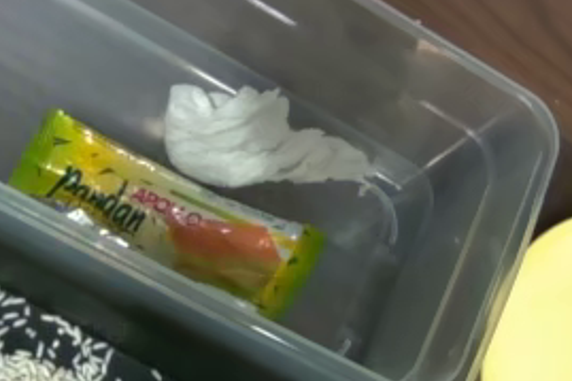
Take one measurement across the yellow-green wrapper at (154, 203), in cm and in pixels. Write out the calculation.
True span ≈ 13.3 cm
Edge pixels: (33, 143), (305, 279)
Apparent span = √((305 − 33)² + (279 − 143)²) = 304 px
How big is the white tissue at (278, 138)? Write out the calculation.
True span ≈ 8.4 cm
Edge pixels: (164, 134), (344, 141)
Apparent span = √((344 − 164)² + (141 − 134)²) = 180 px
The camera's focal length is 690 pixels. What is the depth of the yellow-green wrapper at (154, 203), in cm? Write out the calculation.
Distance from the camera = focal length × true span ÷ apparent span = 690 × 13.3 ÷ 304 = 30.2 cm
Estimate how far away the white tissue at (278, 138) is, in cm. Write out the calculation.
Distance from the camera = focal length × true span ÷ apparent span = 690 × 8.4 ÷ 180 = 32.2 cm
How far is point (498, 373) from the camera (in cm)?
34.6
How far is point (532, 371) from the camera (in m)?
0.35
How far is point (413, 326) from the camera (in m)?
0.28
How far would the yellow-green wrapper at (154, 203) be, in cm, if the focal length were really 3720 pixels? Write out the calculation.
Distance from the camera = focal length × true span ÷ apparent span = 3720 × 13.3 ÷ 304 = 162.8 cm
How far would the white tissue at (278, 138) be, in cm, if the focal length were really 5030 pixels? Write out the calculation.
Distance from the camera = focal length × true span ÷ apparent span = 5030 × 8.4 ÷ 180 = 234.7 cm
